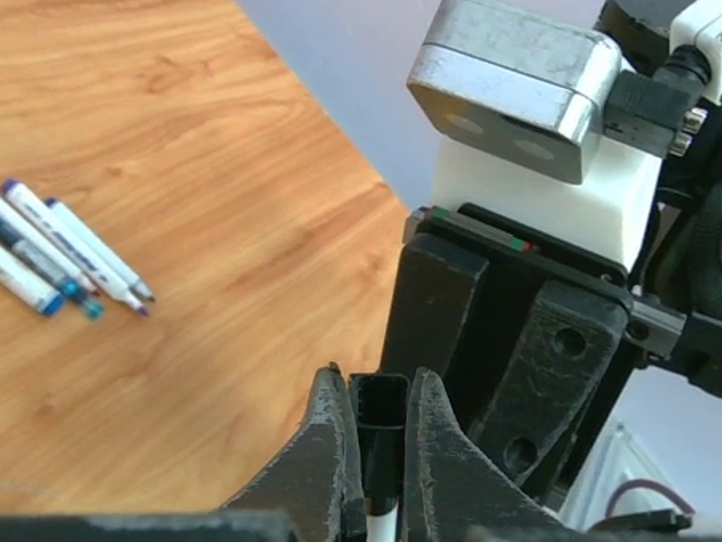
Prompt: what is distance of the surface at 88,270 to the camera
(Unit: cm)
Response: It's roughly 41.9 cm from the lens.

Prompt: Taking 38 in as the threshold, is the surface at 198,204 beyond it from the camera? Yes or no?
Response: no

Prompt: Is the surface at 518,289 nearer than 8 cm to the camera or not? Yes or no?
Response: no

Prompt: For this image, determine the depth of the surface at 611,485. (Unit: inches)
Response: Close to 25.8 in.

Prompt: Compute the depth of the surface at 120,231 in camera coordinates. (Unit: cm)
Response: Maybe 45.8 cm.

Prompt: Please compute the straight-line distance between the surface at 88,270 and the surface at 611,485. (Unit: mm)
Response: 516 mm or so.

